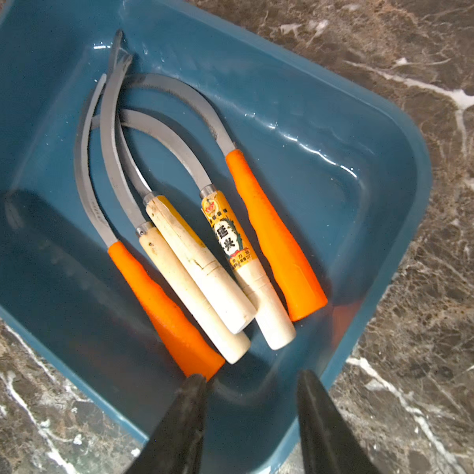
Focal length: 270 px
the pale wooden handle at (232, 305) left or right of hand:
left
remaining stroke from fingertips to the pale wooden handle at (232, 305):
9.0 centimeters
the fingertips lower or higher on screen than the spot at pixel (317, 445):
higher
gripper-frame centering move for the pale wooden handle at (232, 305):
left 1.5 centimeters, down 4.1 centimeters
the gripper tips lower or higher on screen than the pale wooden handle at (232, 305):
lower
